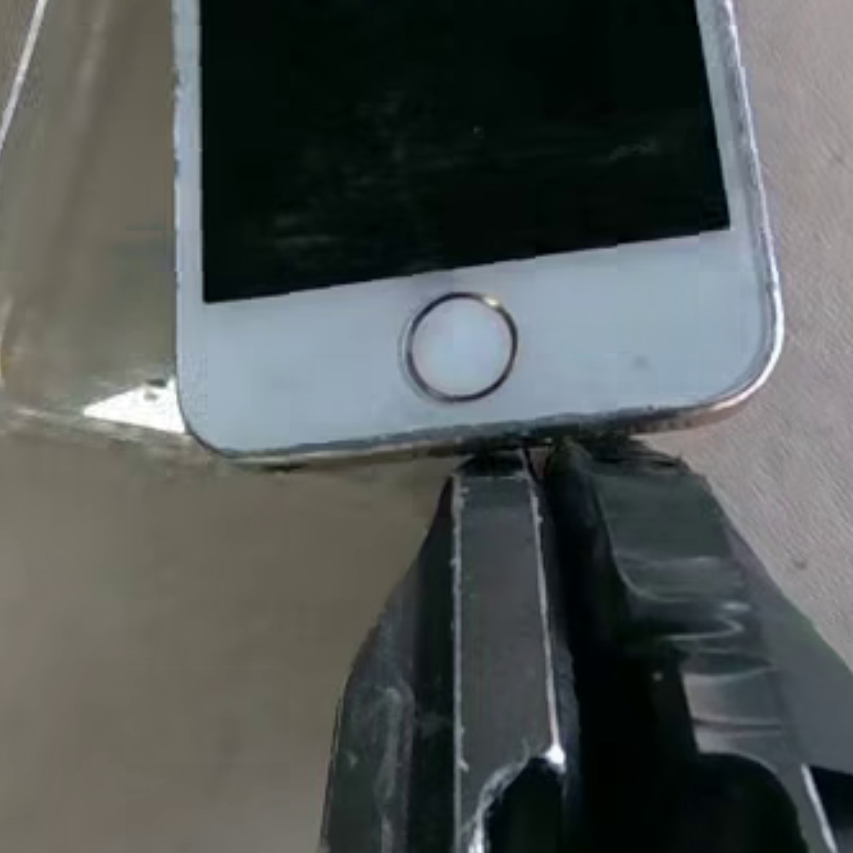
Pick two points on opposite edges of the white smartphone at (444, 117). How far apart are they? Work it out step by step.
Real size: about 5.6 cm
Edges: (177, 121), (748, 114)
Size in pixels = sqrt((748 - 177)^2 + (121 - 114)^2) = 571 px
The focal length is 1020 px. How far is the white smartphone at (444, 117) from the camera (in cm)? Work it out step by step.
Distance = focal length * real size / size in pixels = 1020 * 5.6 / 571 = 10.0 cm
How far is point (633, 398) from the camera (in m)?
0.089
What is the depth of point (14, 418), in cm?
12.1
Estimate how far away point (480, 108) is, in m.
0.098
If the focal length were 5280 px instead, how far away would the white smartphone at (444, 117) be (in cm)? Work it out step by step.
Distance = focal length * real size / size in pixels = 5280 * 5.6 / 571 = 51.8 cm
